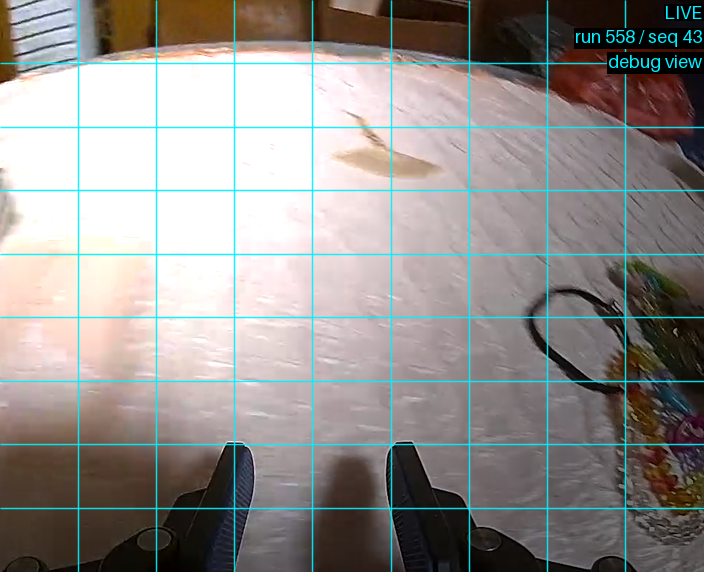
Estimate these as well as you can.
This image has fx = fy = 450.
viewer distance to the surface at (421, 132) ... 355 mm
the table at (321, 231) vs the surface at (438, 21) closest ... The table at (321, 231)
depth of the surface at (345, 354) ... 172 mm
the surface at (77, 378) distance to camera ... 144 mm
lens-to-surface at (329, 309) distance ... 190 mm
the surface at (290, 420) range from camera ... 147 mm
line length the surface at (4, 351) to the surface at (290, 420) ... 127 mm
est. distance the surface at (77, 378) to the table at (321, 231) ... 138 mm
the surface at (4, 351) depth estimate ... 146 mm
